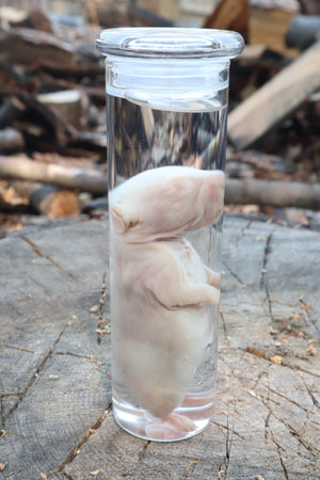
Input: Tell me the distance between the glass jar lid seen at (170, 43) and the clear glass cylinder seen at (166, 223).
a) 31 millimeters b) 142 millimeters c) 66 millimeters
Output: c) 66 millimeters
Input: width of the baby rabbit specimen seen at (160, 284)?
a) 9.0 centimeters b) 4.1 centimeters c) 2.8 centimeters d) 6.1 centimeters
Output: b) 4.1 centimeters
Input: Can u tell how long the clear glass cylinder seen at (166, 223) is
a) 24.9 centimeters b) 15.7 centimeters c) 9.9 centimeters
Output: b) 15.7 centimeters
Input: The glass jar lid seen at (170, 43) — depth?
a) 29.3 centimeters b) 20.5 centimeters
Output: a) 29.3 centimeters
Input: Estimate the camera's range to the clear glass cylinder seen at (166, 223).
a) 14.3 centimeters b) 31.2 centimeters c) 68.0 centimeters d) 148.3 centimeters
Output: b) 31.2 centimeters
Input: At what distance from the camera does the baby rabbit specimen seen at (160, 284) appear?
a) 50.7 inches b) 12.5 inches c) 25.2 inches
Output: b) 12.5 inches
